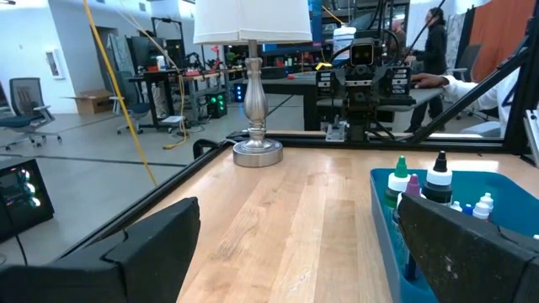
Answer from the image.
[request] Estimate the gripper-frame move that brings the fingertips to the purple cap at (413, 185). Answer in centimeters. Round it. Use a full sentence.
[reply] Using the gripper's own axes, the move from the fingertips to the purple cap at (413, 185) is 14 cm right, 7 cm down and 16 cm forward.
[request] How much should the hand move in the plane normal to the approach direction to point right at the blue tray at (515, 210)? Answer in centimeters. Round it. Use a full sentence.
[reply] The sideways and vertical offset from the gripper's axis to the blue tray at (515, 210) is 31 cm right and 14 cm down.
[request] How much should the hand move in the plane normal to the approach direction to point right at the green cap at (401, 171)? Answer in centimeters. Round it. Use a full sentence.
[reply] To line the gripper up with the green cap at (401, 171) in its own frame, it should move 15 cm right and 8 cm down.
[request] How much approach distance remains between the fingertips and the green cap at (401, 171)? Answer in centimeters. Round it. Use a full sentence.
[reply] Ignoring sideways offset, the green cap at (401, 171) is ahead of the fingertips along the gripper's axis by 21 cm.
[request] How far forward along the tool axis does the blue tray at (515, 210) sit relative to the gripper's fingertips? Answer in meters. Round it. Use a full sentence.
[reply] For the fingertips to be even with the blue tray at (515, 210), the arm must advance 0.21 m.
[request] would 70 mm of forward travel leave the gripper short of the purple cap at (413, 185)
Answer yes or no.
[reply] yes
